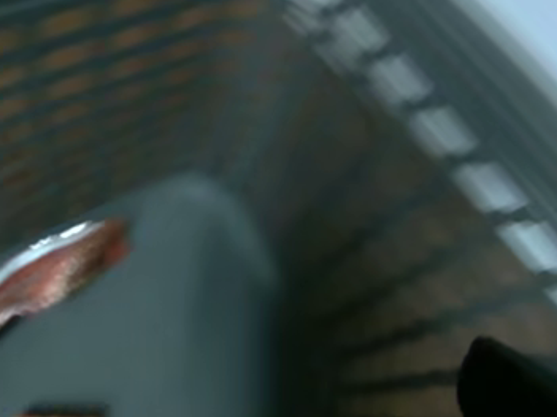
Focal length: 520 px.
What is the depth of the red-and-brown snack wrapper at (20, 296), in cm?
37.6
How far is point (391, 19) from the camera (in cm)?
23.4
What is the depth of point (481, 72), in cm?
21.1
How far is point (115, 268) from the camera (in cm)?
39.7
